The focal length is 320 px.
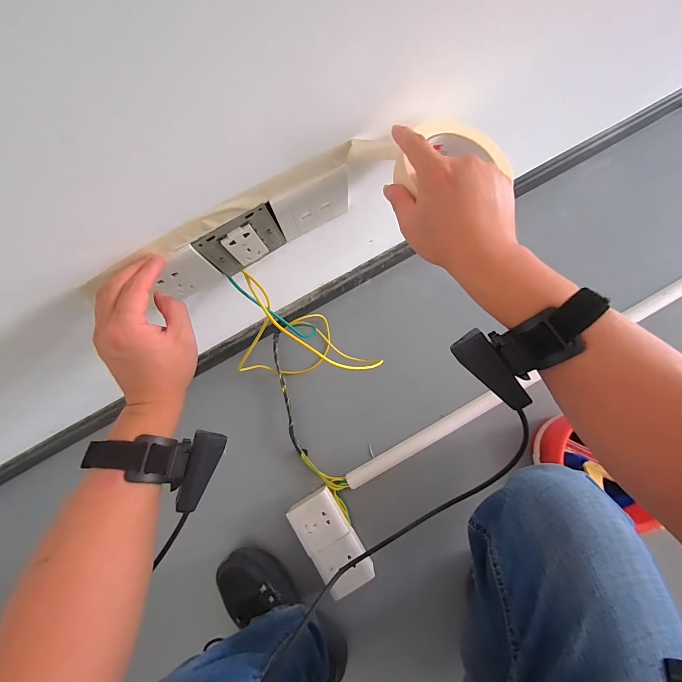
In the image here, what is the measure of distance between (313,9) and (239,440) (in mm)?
1078

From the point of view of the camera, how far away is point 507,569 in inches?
12.65

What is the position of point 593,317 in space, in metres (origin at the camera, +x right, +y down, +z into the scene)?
(0.165, -0.015, 0.212)

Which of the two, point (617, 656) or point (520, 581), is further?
point (520, 581)

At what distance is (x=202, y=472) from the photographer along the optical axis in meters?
0.302

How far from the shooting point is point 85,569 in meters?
0.217

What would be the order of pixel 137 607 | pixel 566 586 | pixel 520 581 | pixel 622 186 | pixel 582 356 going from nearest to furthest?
pixel 582 356 → pixel 137 607 → pixel 566 586 → pixel 520 581 → pixel 622 186

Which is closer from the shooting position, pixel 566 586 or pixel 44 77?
pixel 566 586

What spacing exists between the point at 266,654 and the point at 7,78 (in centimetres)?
106.4

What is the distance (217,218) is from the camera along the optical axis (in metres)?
0.309

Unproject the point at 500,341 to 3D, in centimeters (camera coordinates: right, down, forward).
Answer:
(12.6, 0.1, 25.6)

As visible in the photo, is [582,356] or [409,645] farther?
[409,645]

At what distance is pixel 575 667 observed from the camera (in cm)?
26.2

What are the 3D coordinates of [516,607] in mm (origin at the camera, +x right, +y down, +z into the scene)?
(166, 253, 308)

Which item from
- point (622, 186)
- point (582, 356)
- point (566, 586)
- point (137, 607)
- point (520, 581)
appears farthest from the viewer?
point (622, 186)

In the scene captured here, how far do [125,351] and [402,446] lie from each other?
0.543 metres

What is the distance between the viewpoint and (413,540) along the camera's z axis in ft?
2.197

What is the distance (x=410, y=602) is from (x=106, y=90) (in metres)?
1.250

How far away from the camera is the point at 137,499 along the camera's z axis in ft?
0.813

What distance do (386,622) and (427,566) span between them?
0.419ft

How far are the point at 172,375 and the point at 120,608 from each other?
165 mm

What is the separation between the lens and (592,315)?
21.2 cm

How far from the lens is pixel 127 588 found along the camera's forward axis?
0.229 meters
